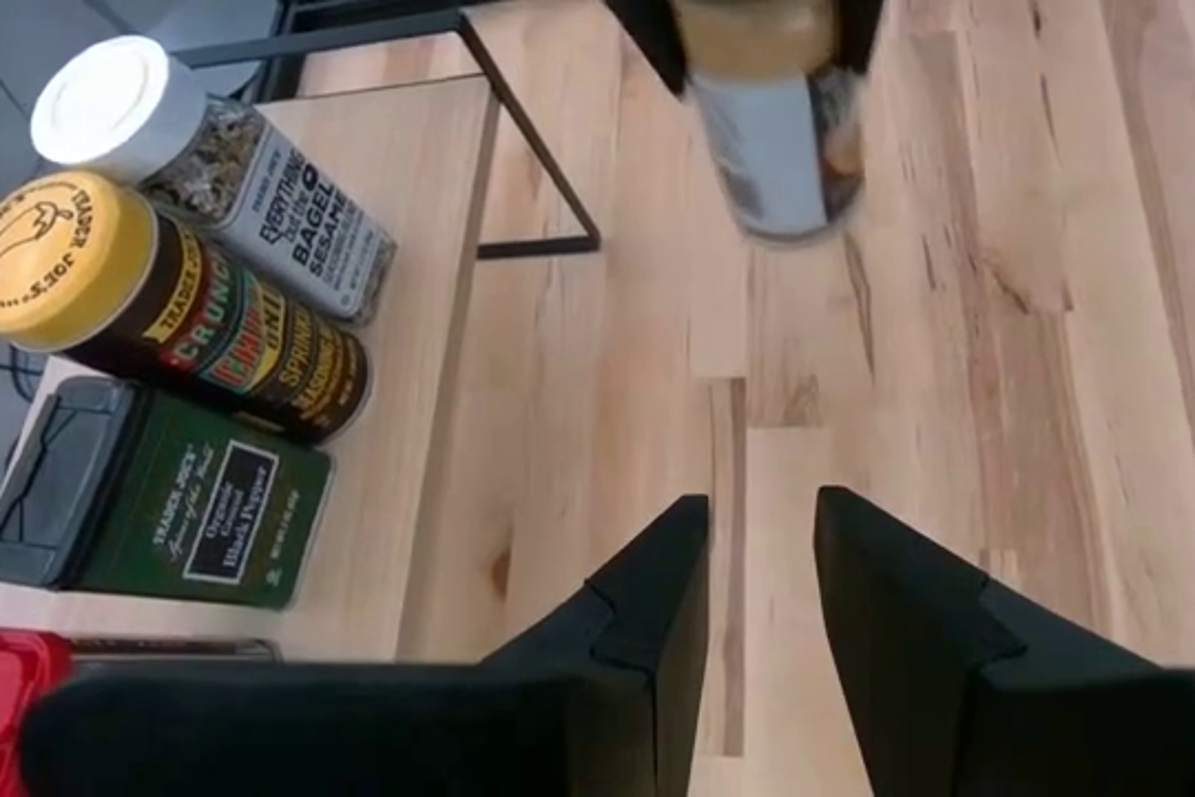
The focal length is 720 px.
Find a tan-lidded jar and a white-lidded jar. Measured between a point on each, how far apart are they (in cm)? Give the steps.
Tan-lidded jar: pixel (116, 291), depth ≈ 18.3 cm
White-lidded jar: pixel (131, 122), depth ≈ 19.5 cm
Gap across the image ≈ 4.8 cm
Depth gap = 19.5 − 18.3 = 1.2 cm
Straight-line distance = √(gap across the image² + depth gap²) = √(4.8² + 1.2²) = 4.9 cm
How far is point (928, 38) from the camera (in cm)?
46.2
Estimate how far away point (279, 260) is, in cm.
24.1
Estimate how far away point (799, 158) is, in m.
0.257
